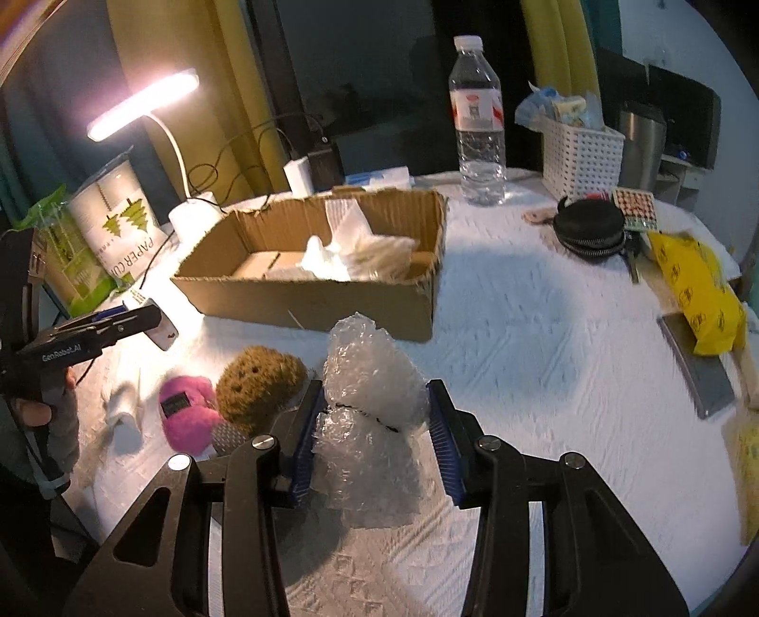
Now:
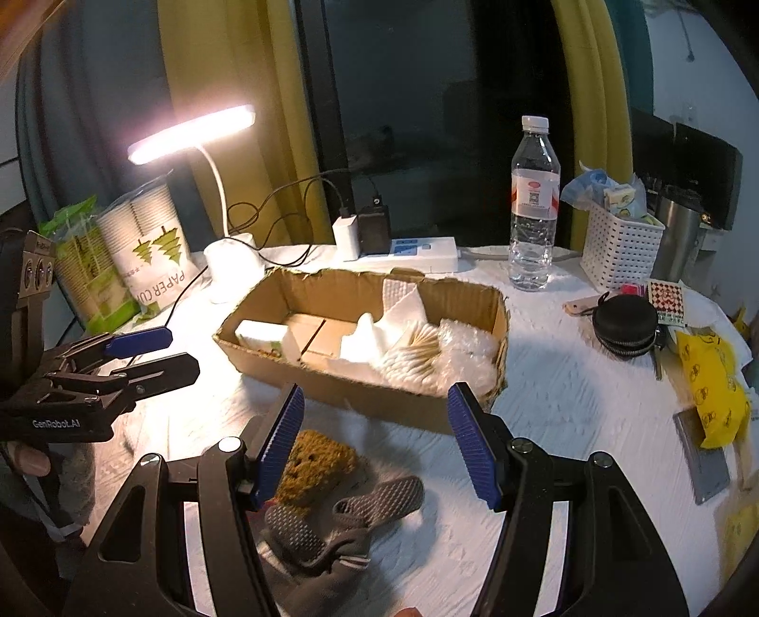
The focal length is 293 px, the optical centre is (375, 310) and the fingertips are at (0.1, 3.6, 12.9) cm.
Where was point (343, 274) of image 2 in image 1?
[289, 203]
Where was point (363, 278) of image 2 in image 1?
[308, 203]
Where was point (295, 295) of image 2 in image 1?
[250, 234]
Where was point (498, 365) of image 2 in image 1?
[434, 251]
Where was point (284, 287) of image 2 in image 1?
[239, 227]
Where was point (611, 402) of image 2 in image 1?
[582, 302]
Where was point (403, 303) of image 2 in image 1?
[347, 221]
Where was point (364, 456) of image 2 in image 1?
[312, 369]
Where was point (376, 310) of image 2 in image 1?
[325, 233]
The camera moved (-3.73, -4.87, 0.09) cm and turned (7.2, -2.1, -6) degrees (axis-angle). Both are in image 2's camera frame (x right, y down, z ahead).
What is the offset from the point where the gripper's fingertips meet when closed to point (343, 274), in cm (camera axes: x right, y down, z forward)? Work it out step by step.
In image 1: (289, 203)
Lens distortion: too large to triangulate
Estimated depth ~ 30.9 cm
Right of the camera = (x - centre x) * depth / focal length = (343 - 375) * 30.9 / 293 = -3.4 cm
Down from the camera = (y - centre y) * depth / focal length = (274 - 310) * 30.9 / 293 = -3.8 cm
From the fingertips = (right, down, depth) - fingertips = (-3.4, -3.8, 30.9) - (0.1, 3.6, 12.9) = (-3.5, -7.4, 18.0) cm
If I closed now, would that point be between the fingertips? no
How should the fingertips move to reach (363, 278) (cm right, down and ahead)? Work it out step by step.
In image 1: (308, 203)
Lens distortion: too large to triangulate
Estimated depth ~ 30.3 cm
Right of the camera = (x - centre x) * depth / focal length = (363 - 375) * 30.3 / 293 = -1.2 cm
Down from the camera = (y - centre y) * depth / focal length = (278 - 310) * 30.3 / 293 = -3.3 cm
From the fingertips = (right, down, depth) - fingertips = (-1.2, -3.3, 30.3) - (0.1, 3.6, 12.9) = (-1.3, -6.9, 17.4) cm
If I closed now, would that point be between the fingertips? no
